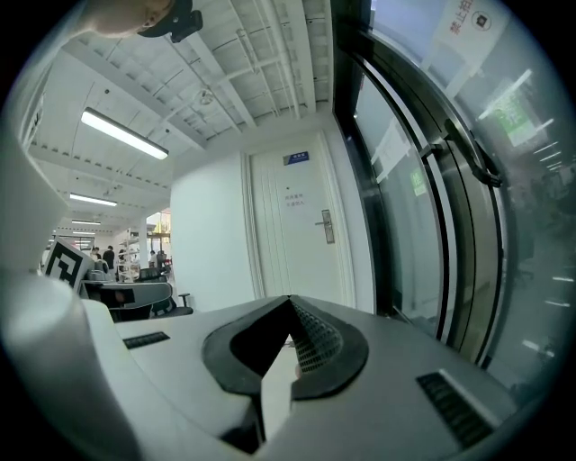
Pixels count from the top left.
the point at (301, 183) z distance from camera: 1.4 meters
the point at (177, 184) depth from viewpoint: 1.8 meters
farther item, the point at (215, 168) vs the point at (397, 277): The point at (215, 168)
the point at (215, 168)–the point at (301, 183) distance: 1.2 meters
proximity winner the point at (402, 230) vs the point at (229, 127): The point at (402, 230)
